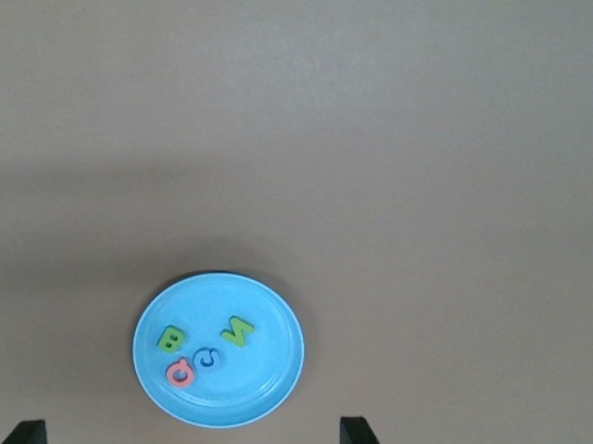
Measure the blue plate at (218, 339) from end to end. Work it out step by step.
Physical span: about 19.6 cm
Edge pixels: (134, 350), (303, 350)
Span in pixels = 303 - 134 = 169 px
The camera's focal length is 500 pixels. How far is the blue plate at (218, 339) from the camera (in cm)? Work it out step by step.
Depth = focal length * physical span / span in pixels = 500 * 19.6 / 169 = 58.0 cm
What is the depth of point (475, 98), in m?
0.525
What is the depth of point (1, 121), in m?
0.527
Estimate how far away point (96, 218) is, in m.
0.556
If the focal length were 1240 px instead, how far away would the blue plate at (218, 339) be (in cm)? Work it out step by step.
Depth = focal length * physical span / span in pixels = 1240 * 19.6 / 169 = 143.8 cm
